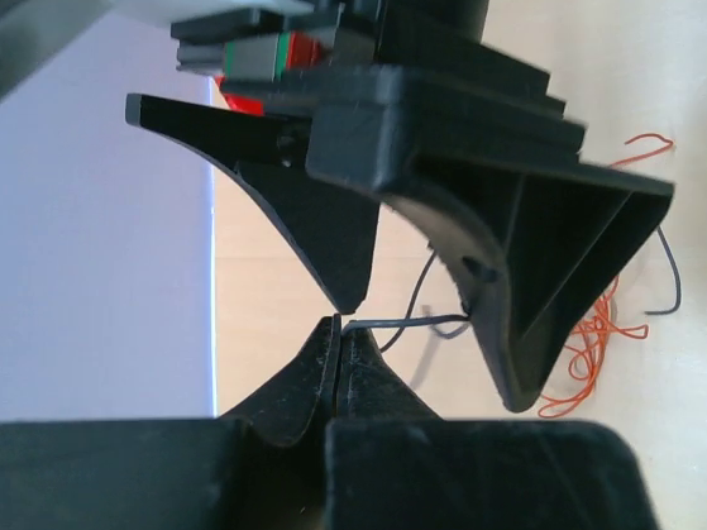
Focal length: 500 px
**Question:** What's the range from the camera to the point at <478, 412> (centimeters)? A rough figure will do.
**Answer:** 41

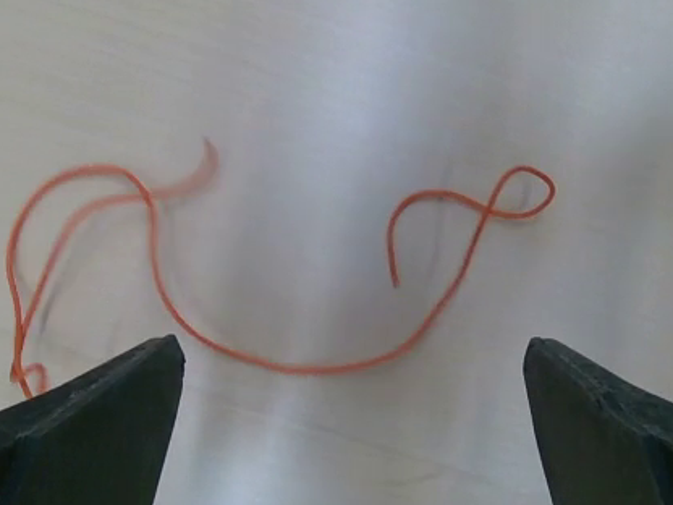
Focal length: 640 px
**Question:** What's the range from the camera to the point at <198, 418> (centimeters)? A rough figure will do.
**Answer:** 22

